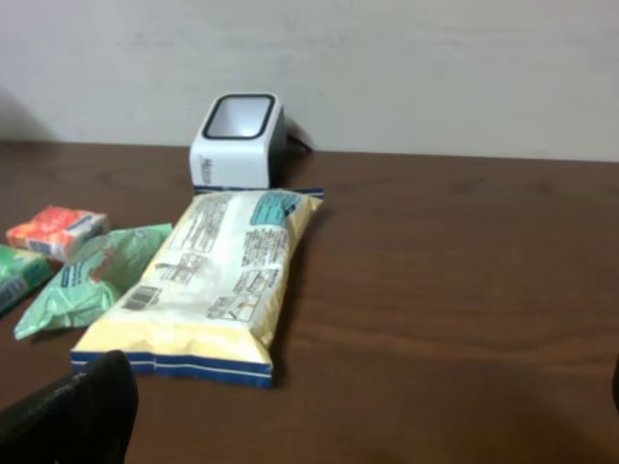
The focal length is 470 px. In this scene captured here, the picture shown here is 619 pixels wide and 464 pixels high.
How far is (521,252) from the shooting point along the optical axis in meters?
0.401

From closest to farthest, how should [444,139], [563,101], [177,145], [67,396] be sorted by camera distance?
[67,396] → [563,101] → [444,139] → [177,145]

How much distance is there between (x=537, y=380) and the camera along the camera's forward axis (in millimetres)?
286

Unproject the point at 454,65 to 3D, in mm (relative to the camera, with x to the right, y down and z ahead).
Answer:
(169, -193, 521)

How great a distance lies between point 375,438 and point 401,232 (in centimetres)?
22.2

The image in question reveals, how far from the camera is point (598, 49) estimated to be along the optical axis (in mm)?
468

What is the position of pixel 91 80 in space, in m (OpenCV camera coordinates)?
(-0.292, -0.207, 0.668)

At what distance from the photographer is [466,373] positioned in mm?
298

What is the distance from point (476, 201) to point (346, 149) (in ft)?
0.664

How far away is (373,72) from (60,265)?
38.5cm

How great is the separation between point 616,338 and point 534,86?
1.050ft

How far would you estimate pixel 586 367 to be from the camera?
0.946 feet

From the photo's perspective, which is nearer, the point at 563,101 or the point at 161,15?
the point at 563,101

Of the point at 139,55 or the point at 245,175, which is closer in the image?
the point at 245,175

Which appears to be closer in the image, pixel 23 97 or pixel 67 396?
pixel 67 396

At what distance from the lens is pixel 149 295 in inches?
13.63

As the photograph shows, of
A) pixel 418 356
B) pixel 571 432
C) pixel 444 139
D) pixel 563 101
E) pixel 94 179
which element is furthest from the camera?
pixel 94 179

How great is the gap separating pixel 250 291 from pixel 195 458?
110 millimetres

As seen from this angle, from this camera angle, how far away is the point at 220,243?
39.2cm

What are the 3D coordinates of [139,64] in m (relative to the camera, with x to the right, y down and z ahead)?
(-0.219, -0.219, 0.634)

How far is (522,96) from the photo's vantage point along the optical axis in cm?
51.8

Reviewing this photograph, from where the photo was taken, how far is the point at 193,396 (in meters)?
0.312

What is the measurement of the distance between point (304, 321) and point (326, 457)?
0.369 ft
